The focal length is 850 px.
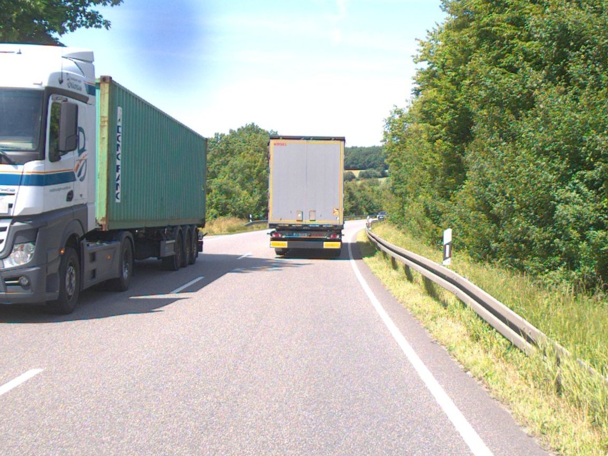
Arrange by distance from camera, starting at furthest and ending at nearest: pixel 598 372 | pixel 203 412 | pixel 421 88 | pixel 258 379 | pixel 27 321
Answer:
pixel 421 88 → pixel 27 321 → pixel 258 379 → pixel 203 412 → pixel 598 372

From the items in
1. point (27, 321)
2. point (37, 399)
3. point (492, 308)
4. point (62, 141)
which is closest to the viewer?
point (37, 399)

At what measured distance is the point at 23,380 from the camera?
791cm

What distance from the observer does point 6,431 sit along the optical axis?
19.8 feet

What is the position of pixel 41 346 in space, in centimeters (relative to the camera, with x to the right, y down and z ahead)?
(-299, 128, 981)

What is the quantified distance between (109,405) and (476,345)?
4322mm

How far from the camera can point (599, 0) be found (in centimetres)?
1534

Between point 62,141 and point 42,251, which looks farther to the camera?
point 62,141

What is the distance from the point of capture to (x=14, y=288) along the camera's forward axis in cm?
1266

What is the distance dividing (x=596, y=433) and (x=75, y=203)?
932 cm

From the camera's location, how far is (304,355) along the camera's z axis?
9.36 m

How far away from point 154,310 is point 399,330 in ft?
13.4

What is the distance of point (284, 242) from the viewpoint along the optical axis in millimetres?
27872

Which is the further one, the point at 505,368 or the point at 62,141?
the point at 62,141

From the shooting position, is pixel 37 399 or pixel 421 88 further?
pixel 421 88

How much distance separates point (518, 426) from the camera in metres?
6.29

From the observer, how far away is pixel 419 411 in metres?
6.64

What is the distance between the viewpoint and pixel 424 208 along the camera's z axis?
41.2 meters

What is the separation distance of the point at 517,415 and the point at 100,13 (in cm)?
1784

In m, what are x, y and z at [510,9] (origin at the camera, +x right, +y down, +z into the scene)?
(4.57, -4.61, 18.74)

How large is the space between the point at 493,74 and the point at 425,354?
35.4ft

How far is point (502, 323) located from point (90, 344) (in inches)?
186

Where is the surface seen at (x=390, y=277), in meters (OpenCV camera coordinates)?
(2.01, 1.10, 19.73)
